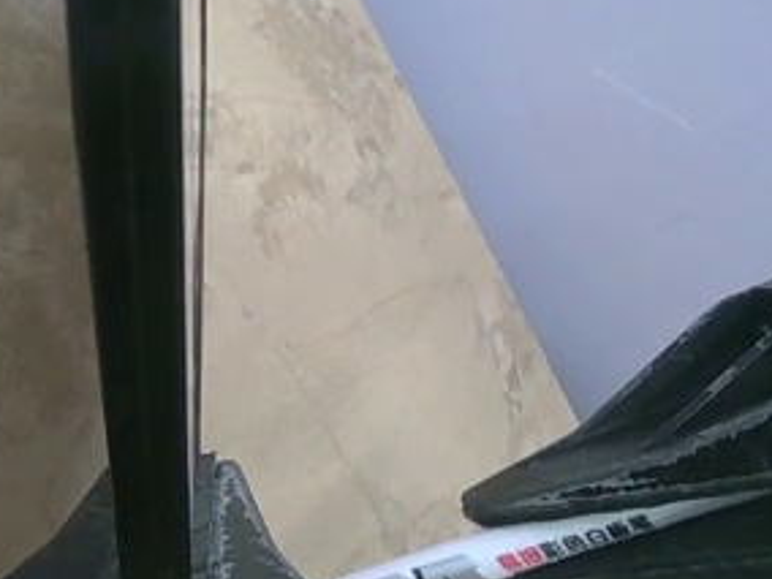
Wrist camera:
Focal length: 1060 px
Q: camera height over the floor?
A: 20.0 cm
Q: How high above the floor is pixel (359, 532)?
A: 0.0 cm
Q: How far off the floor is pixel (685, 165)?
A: 9.8 cm
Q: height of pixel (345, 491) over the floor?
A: 0.0 cm
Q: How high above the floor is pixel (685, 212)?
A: 8.7 cm
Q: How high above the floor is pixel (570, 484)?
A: 12.4 cm
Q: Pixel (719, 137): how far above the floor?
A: 11.8 cm
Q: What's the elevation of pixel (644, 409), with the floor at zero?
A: 13.5 cm
